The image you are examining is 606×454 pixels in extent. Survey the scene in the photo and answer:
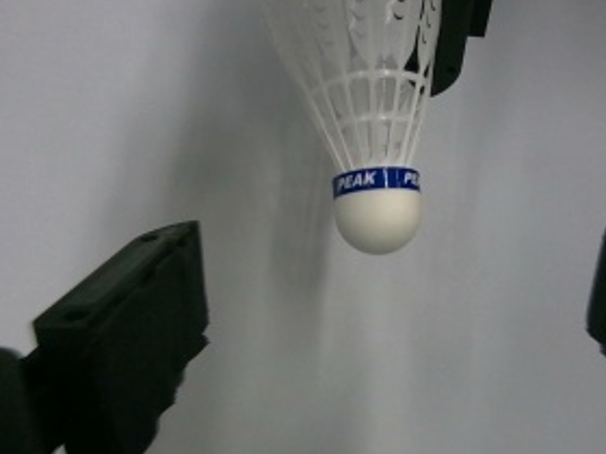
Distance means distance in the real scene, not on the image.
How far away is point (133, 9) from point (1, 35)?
0.223ft

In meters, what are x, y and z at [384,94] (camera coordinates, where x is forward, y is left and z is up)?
(0.127, -0.022, 0.036)

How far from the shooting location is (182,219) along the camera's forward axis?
233mm

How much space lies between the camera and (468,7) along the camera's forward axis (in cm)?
12.8

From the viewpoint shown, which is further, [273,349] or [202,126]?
[202,126]

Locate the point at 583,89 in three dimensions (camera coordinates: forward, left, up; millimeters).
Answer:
(236, -150, 74)

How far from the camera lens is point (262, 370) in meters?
0.213

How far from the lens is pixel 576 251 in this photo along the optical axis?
21.5cm

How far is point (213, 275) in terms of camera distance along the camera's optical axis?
22.5 centimetres

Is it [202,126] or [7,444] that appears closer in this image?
[7,444]

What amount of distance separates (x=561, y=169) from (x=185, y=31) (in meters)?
0.210

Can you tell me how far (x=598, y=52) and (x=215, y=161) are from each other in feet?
0.702

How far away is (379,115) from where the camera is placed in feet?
0.419

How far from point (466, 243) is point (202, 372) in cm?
13.6

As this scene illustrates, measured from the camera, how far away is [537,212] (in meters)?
0.221

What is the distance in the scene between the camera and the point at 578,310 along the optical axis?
0.684 ft

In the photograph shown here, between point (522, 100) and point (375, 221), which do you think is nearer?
point (375, 221)
